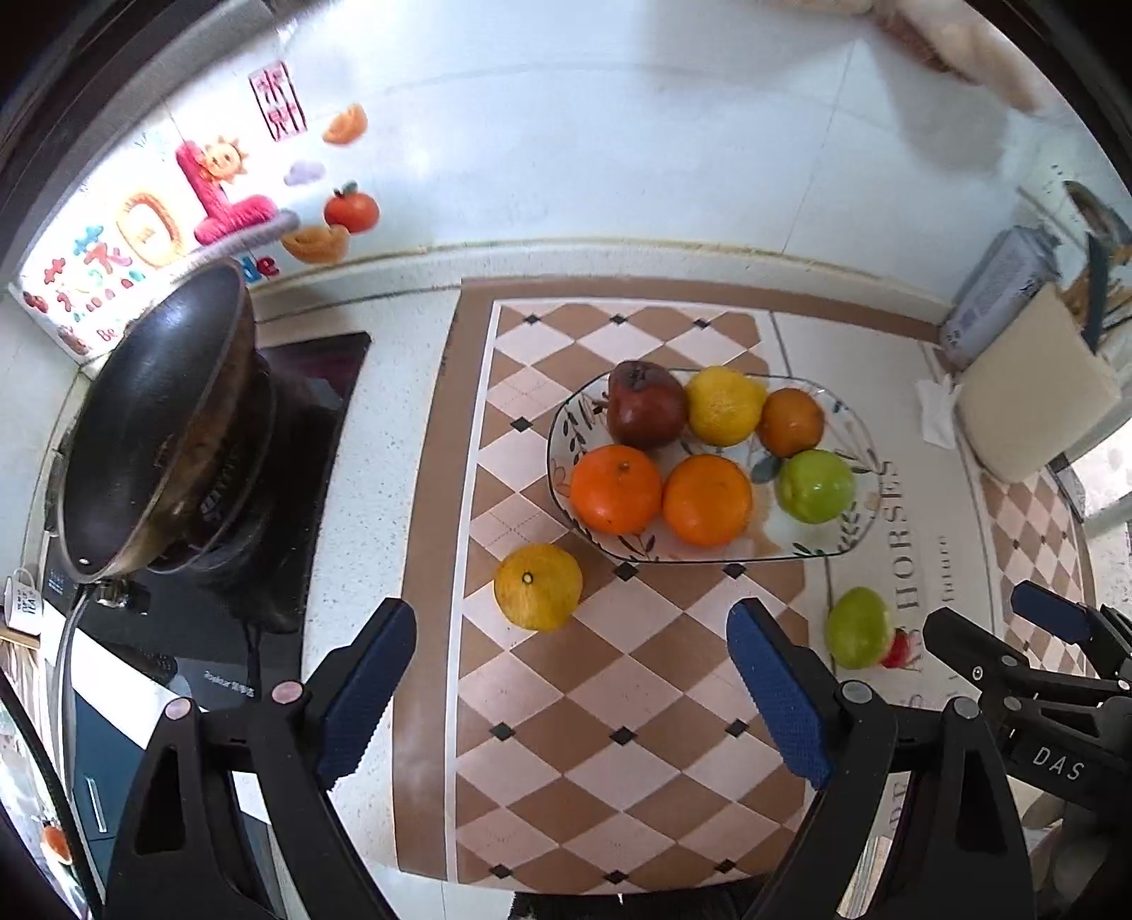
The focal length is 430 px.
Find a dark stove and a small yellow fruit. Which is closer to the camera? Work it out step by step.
Dark stove: at (218, 634), depth ≈ 28.4 cm
Small yellow fruit: at (540, 576), depth ≈ 25.4 cm
Depths: 25.4 < 28.4
Closer: small yellow fruit
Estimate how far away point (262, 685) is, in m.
0.269
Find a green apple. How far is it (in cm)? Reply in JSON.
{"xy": [815, 487], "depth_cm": 27.0}
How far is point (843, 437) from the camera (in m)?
0.324
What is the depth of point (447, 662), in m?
0.284
